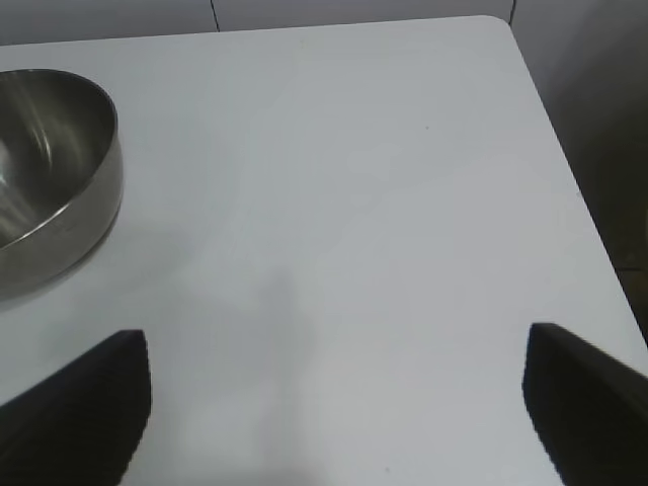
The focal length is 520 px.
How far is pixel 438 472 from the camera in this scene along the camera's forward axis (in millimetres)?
292

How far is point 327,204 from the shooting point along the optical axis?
0.42 meters

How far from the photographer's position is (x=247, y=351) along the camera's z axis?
340 millimetres

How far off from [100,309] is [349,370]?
0.591ft

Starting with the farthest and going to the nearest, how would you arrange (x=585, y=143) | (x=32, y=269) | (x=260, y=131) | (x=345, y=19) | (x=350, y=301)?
(x=585, y=143) → (x=345, y=19) → (x=260, y=131) → (x=350, y=301) → (x=32, y=269)

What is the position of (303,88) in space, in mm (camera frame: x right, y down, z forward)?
(-24, -142, 514)

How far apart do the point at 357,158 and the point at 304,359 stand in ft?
0.62

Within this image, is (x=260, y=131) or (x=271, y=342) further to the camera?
(x=260, y=131)

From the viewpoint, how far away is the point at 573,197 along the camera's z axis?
409 mm

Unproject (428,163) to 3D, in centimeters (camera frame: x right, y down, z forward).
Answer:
(8.6, -5.8, 44.2)

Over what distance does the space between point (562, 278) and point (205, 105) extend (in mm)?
349

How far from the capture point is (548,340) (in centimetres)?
11.0

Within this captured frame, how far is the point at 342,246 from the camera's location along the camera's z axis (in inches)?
15.39

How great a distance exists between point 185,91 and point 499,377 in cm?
38.8

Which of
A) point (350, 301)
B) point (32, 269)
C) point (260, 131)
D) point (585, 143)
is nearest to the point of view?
point (32, 269)

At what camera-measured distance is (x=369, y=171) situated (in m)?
0.44

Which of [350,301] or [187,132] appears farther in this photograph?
[187,132]

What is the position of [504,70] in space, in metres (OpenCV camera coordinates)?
(0.176, -0.161, 0.521)

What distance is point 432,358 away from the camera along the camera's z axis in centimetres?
33.2

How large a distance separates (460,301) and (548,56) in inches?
16.87

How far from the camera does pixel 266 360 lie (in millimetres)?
336

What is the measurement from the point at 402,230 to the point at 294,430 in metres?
0.17

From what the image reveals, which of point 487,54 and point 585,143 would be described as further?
point 585,143
